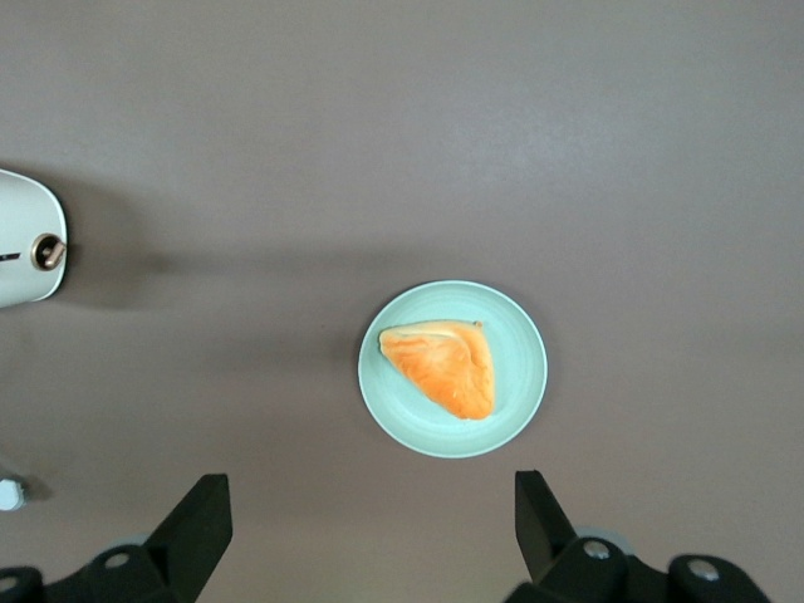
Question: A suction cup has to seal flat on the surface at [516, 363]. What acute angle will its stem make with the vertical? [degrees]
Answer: Approx. 3 deg.

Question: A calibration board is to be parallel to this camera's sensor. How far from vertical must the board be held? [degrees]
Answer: Approx. 77 deg.

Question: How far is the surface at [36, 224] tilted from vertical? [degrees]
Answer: Approx. 2 deg.

